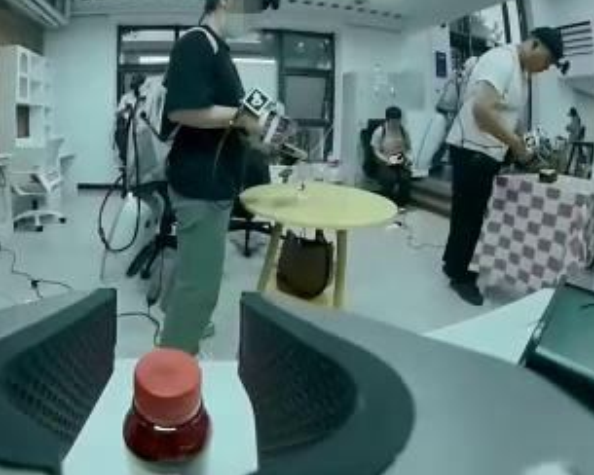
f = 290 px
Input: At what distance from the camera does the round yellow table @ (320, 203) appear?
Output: 1.17 meters
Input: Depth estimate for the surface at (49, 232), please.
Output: 2.07 meters
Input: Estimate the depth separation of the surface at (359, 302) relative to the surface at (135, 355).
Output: 0.77 meters
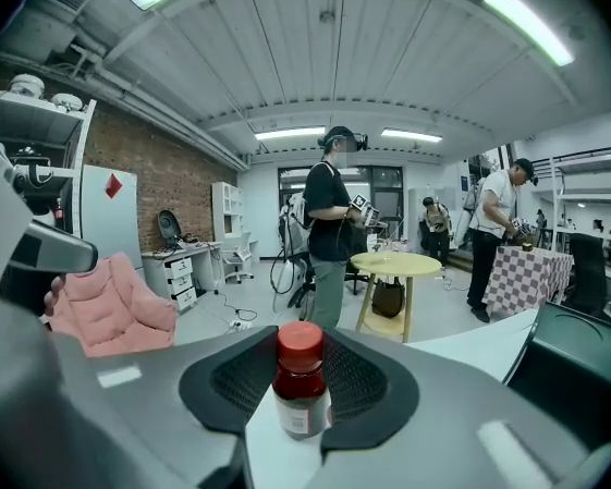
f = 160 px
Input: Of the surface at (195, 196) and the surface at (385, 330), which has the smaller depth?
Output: the surface at (385, 330)
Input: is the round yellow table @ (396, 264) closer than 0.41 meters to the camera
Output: no
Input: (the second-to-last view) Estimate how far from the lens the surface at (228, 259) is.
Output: 2.32 meters
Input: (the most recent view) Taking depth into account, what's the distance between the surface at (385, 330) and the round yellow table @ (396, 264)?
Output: 0.45 meters
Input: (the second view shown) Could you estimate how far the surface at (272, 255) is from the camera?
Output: 4.56 meters
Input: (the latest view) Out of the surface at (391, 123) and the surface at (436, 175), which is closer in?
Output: the surface at (391, 123)
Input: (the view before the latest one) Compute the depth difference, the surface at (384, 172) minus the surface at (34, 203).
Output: 2.11 meters
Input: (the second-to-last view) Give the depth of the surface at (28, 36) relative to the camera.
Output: 2.12 meters
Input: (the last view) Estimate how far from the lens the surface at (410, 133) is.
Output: 2.33 meters
